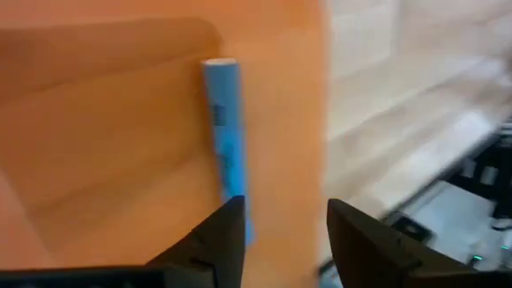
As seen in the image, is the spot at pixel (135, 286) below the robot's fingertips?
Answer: yes
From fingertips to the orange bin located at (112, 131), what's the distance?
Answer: around 9.1 cm
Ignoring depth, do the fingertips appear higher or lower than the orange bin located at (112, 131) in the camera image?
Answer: lower
